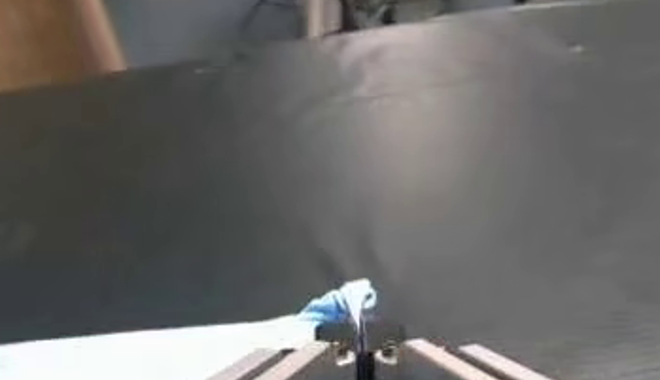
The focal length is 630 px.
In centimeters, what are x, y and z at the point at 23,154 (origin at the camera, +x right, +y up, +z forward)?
(-21.1, 2.5, 42.6)

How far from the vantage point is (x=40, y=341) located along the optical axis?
26.1 cm

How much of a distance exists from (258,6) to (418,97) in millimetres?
3265

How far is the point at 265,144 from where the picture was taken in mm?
381

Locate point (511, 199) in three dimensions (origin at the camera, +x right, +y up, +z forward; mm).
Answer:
(87, -4, 297)

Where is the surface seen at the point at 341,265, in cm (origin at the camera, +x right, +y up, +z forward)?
(0.5, -3.3, 27.7)

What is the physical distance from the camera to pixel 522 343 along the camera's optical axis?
22.6cm

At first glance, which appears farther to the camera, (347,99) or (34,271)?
(347,99)

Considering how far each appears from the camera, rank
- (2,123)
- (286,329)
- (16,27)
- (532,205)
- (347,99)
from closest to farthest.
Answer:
(286,329) → (532,205) → (347,99) → (2,123) → (16,27)

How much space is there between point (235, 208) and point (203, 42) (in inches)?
121.22

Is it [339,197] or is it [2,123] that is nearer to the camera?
[339,197]

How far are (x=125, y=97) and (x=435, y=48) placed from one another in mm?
241

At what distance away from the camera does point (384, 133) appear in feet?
1.212

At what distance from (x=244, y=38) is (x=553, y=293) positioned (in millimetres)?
3071

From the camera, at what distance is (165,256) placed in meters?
0.303

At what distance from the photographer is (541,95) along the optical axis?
0.380 metres

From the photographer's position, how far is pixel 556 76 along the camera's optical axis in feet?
1.299

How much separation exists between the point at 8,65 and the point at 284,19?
5.733ft

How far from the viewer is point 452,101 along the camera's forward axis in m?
0.391

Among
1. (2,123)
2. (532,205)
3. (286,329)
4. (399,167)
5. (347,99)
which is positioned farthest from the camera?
(2,123)

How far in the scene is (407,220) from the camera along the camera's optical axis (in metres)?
0.297

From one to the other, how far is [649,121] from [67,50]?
187.6 centimetres

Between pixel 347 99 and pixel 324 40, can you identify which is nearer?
pixel 347 99
